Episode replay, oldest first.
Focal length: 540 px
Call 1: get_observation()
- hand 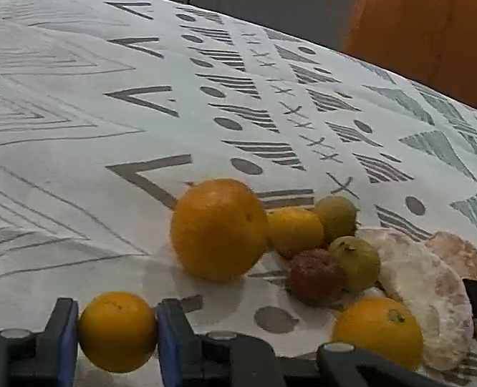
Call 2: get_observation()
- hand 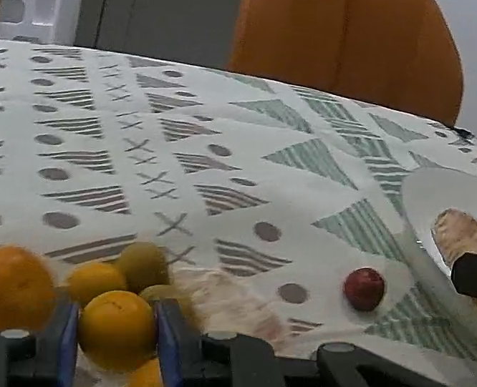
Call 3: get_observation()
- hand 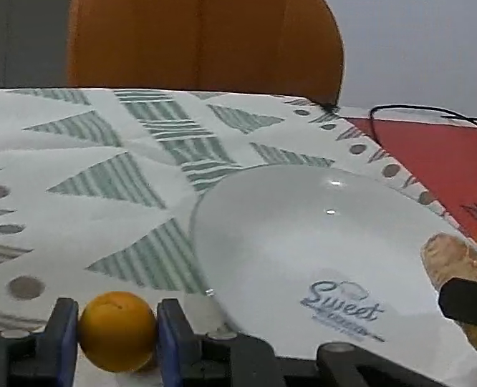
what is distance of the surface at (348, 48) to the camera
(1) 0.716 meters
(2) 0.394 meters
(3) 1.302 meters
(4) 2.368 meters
3
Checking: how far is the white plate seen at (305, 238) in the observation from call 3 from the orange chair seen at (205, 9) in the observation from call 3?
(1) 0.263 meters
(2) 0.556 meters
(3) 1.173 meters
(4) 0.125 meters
2
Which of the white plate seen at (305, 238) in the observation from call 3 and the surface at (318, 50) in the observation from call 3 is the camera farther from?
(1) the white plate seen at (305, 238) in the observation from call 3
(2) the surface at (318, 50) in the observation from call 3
2
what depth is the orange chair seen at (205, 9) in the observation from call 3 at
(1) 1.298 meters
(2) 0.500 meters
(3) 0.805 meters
3
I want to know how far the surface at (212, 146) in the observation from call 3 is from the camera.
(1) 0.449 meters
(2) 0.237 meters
1
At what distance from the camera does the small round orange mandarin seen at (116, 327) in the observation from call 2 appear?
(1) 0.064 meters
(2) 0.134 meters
2
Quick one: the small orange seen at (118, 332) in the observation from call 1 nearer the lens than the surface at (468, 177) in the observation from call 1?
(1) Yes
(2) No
1
